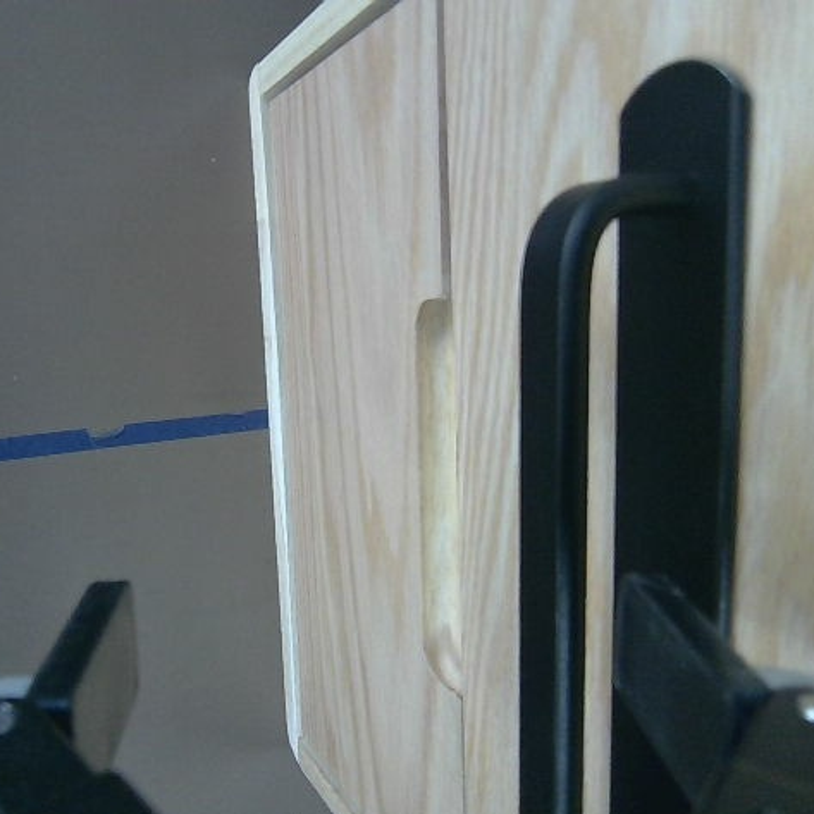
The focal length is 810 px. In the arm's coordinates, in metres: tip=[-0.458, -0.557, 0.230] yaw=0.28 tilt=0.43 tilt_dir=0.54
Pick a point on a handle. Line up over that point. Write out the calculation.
Handle: pixel (675, 197)
Where the gripper would land: (155, 453)
Error right in the image ≈ 0.048 m
Error up in the image ≈ 0.078 m
Image right, in the arm's axes = (cos(yaw), sin(yaw)) = (cos(0.28), sin(0.28)) = (0.961, 0.276)
Image up, in the arm's axes = (-sin(yaw), cos(yaw)) = (-0.276, 0.961)
Move = error right * image right + error up * image up = 0.048 * (0.961, 0.276) + 0.078 * (-0.276, 0.961) = (0.025, 0.088) m
New position = tip + move = (-0.458, -0.557) + (0.025, 0.088) = (-0.433, -0.469) m
Length of the move = sqrt(0.025^2 + 0.088^2) = 0.091 m
Lined up already (within 0.02 m)? 0.091 >= 0.02, so no
